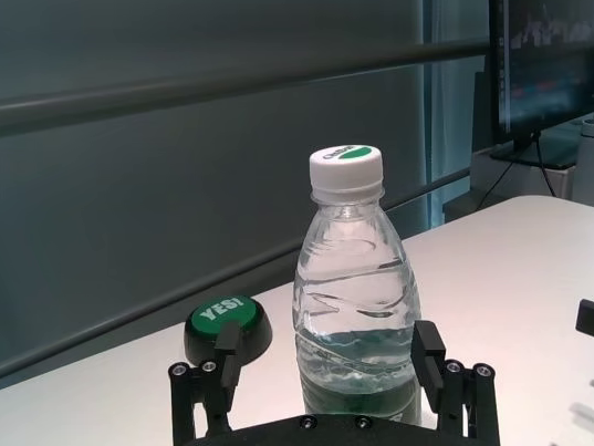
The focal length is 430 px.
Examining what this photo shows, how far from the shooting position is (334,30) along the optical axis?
114.9cm

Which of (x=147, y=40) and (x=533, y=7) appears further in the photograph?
(x=533, y=7)

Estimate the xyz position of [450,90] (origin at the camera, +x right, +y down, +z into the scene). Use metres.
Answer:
(0.539, -0.465, 1.494)

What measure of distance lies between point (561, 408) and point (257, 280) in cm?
87.0

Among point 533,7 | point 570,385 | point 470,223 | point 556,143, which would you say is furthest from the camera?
point 556,143

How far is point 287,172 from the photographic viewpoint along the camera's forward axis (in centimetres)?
115.5

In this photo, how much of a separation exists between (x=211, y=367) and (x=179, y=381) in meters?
0.01

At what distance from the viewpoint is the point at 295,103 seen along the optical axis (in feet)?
3.67

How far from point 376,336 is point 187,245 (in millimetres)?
887

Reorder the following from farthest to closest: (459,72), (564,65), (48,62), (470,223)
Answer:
(459,72) → (564,65) → (48,62) → (470,223)

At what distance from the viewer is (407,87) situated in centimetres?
136.1

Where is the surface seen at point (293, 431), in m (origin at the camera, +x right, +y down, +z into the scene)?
(-0.001, 0.052, 0.108)

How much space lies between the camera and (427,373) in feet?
0.49

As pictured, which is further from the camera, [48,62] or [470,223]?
[48,62]

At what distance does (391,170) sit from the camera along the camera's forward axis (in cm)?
140.7

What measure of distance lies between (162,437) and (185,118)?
0.74 metres

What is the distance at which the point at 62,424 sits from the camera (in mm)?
369

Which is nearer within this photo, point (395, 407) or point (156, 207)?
point (395, 407)

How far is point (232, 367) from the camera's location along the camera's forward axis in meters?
0.16

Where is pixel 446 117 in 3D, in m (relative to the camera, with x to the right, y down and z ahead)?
(0.530, -0.373, 1.517)

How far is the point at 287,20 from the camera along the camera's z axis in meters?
1.05

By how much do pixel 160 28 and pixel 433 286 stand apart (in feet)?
2.45

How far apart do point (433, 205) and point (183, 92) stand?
1.15m
